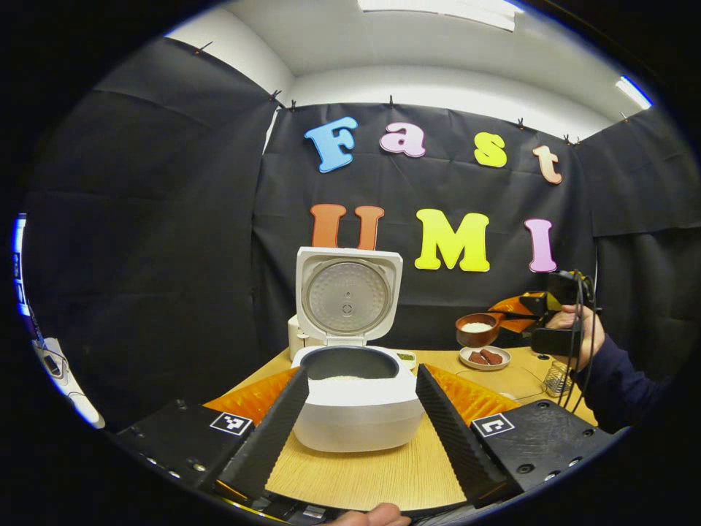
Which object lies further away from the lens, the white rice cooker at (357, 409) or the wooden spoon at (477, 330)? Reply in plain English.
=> I think the wooden spoon.
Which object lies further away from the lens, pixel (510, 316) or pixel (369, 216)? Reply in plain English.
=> I think pixel (369, 216).
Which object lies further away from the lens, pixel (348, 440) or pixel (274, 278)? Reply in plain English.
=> I think pixel (274, 278).
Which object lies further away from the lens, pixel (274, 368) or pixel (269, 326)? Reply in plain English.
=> I think pixel (269, 326).
